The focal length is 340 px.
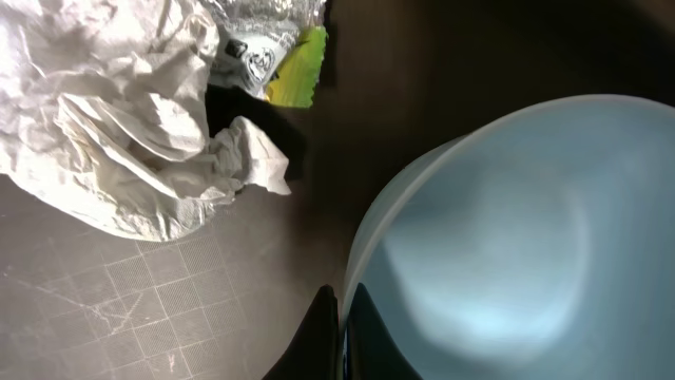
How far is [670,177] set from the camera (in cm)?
10.7

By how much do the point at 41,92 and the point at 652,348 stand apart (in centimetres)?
18.9

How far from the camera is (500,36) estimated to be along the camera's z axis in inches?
4.81

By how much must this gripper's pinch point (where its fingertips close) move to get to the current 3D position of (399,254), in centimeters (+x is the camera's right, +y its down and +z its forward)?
(2.4, -1.1, 3.1)

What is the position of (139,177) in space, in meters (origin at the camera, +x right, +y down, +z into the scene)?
(-0.041, -0.002, 0.072)

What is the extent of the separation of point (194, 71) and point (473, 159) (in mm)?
91

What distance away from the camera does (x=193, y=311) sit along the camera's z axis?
0.13m

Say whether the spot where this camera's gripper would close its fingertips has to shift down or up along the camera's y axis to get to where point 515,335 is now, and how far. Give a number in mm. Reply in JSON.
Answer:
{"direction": "down", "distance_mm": 23}

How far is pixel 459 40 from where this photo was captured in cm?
12.1

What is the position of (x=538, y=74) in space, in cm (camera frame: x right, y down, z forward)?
(7.6, -4.3, 12.6)

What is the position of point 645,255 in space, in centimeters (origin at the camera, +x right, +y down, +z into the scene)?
(11.0, 2.4, 11.9)

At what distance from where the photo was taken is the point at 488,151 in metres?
0.12

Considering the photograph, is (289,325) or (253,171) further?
(289,325)

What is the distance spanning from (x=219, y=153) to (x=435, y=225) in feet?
0.26

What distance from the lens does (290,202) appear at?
0.404ft

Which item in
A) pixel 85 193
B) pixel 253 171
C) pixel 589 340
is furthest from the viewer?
pixel 589 340

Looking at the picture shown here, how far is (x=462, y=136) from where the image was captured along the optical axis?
4.92 inches

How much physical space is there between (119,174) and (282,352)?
3.77 inches

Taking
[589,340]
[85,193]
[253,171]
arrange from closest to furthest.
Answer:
[85,193] → [253,171] → [589,340]

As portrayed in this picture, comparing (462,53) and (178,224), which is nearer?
(178,224)

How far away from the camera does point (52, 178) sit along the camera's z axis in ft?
0.20

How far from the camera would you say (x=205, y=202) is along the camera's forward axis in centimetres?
8.8

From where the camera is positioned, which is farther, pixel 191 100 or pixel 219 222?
pixel 219 222

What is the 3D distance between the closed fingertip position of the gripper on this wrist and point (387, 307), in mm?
37

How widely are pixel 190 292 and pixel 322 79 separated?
90 mm

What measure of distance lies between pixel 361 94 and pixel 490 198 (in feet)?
0.20

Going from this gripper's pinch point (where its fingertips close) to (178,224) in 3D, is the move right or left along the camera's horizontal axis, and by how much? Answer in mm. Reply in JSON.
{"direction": "left", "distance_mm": 38}
